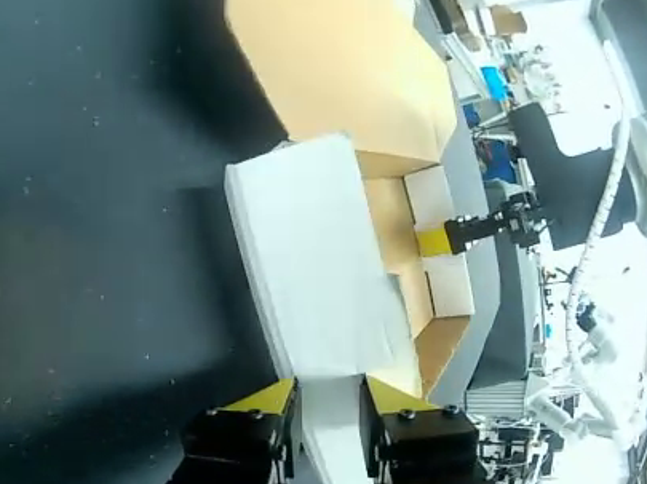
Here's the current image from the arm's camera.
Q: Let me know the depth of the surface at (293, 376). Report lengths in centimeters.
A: about 11.2cm
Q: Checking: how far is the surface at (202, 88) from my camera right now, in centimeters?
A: about 14.0cm
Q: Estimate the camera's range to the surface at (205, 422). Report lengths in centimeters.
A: about 7.3cm
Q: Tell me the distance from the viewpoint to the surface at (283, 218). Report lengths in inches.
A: about 4.4in
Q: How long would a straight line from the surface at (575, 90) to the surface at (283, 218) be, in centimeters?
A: about 501.5cm
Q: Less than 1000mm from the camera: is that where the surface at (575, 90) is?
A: no
